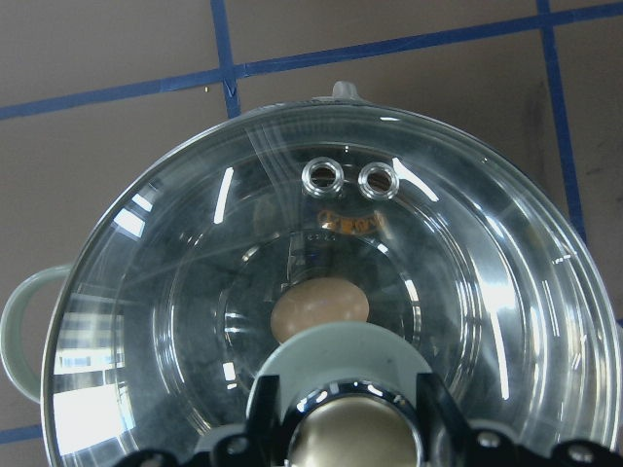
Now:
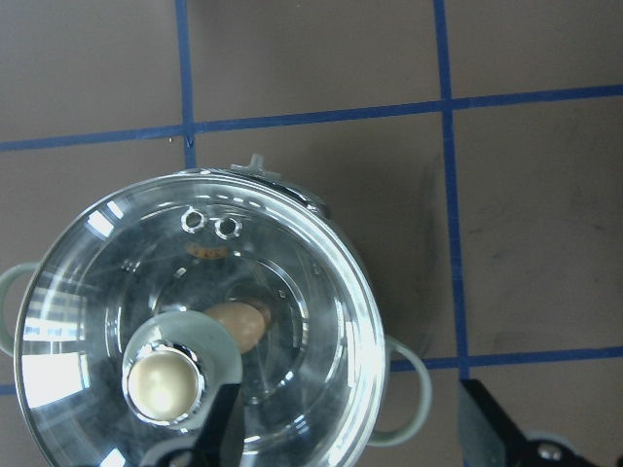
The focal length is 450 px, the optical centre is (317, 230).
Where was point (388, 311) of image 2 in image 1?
hidden
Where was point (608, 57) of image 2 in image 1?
out of view
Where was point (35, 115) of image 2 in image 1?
[23, 71]
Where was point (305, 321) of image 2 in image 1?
[416, 298]
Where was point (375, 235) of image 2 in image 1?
hidden
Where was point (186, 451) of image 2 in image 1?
on the gripper
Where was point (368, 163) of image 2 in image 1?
[458, 99]
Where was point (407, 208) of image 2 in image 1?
[510, 150]
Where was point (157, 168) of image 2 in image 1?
[192, 127]
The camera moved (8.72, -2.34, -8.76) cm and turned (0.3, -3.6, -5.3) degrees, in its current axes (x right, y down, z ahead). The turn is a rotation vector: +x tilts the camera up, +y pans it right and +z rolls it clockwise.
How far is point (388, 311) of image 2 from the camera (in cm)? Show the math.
Same point in image 1: hidden, so can't triangulate
Estimated depth ≈ 41.5 cm
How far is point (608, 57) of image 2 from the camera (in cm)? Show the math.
Same point in image 1: out of view, so can't triangulate
Estimated depth ≈ 40.6 cm
